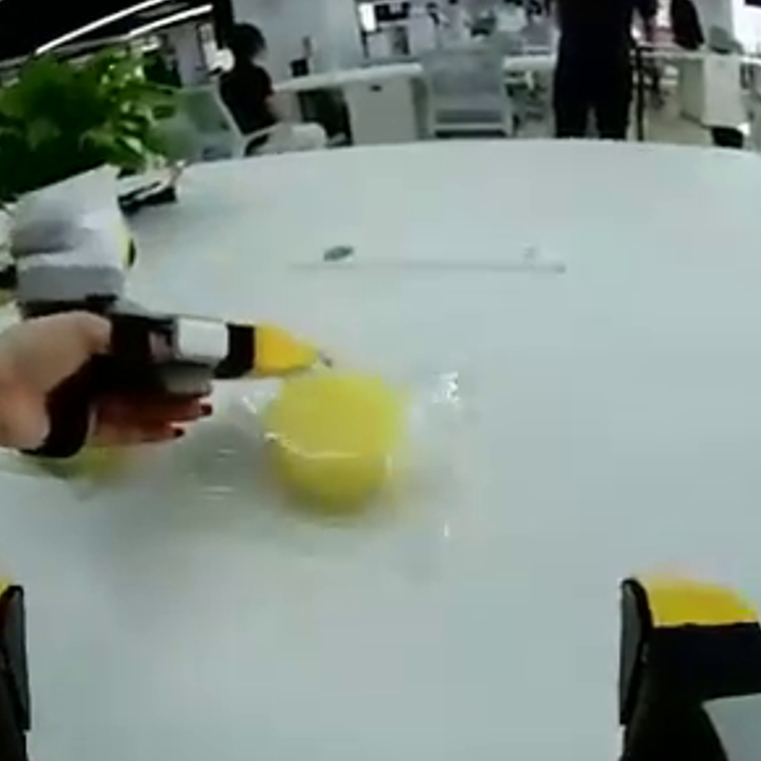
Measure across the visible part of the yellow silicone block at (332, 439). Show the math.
Real size ≈ 8.1 cm
Endpoints: (321, 509), (344, 372)
Apparent size = √((344 - 321)² + (509 - 372)²) = 139 px
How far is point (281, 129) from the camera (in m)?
2.966
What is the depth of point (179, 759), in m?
0.178
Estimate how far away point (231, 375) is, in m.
0.324
